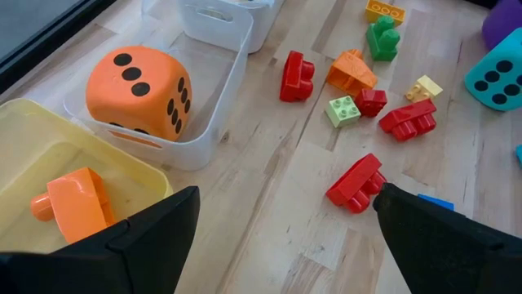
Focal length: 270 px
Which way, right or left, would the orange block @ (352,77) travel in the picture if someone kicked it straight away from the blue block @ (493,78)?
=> left
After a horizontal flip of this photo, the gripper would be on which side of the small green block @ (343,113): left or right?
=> right
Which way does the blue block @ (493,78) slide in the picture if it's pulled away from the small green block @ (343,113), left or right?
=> right
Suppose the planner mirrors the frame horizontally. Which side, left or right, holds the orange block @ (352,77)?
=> left
